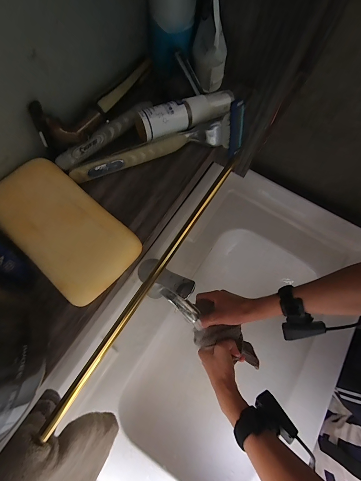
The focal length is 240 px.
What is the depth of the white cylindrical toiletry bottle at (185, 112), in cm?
18.2
